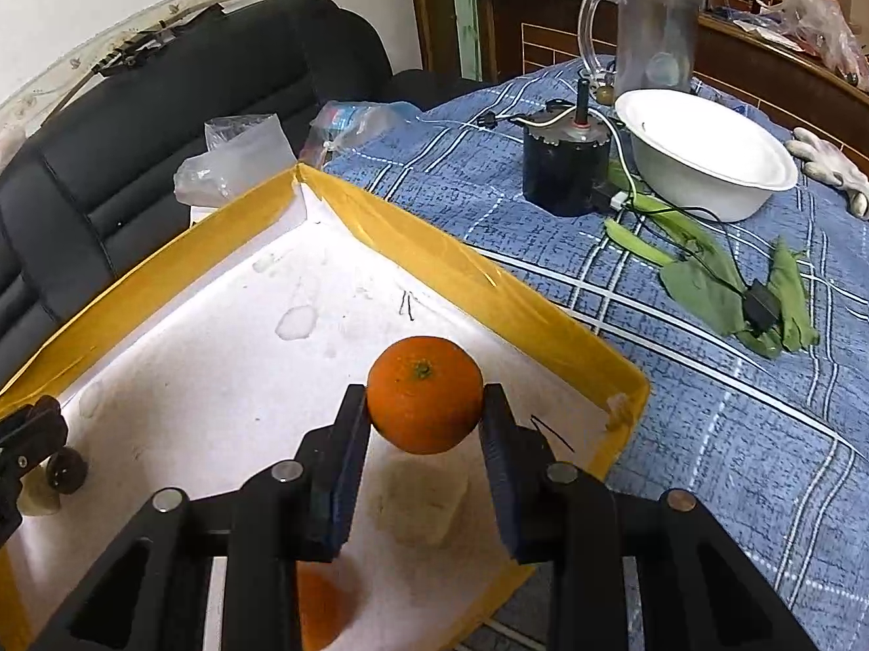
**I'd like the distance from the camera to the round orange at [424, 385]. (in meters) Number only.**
0.102

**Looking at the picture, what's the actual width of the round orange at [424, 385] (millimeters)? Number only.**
31

